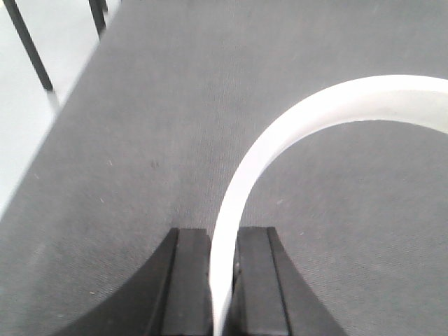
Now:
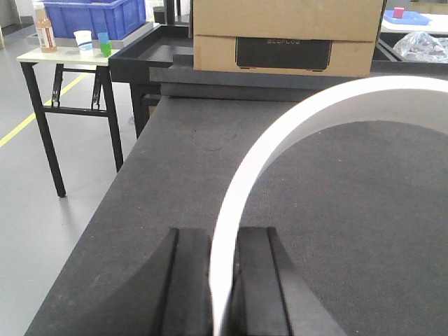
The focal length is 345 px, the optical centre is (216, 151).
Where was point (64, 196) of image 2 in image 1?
[51, 90]
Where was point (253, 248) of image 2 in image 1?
on the gripper
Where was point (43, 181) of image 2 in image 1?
[26, 71]
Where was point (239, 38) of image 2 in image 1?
out of view
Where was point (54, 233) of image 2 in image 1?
[44, 130]
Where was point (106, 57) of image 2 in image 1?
out of view
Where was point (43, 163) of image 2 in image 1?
[23, 50]
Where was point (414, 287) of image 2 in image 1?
out of view
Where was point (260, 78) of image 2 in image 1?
out of view
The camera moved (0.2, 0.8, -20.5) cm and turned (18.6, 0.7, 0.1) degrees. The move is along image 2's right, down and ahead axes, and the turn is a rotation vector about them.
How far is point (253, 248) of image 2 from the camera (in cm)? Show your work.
In image 1: it moves with the camera, so can't triangulate
Depth ≈ 9.1 cm
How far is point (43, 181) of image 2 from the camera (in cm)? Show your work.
In image 1: (26, 71)
Lens distortion: small
Corrected for the turn = (26, 71) rotated by (-18.6, -0.7, -0.1) degrees = (25, 185)
Disparity in x = 25 − 43 = -18 px
Pixels from centre = 25 − 216 = -191 px
Depth = (focal length × move right − pixels from centre × move ahead) / disparity = (345 × 0.2 − (-191) × (-20.5)) / (-18) = (69 − 3915.5) / (-18) = -3846.5 / (-18) = 213.7 cm
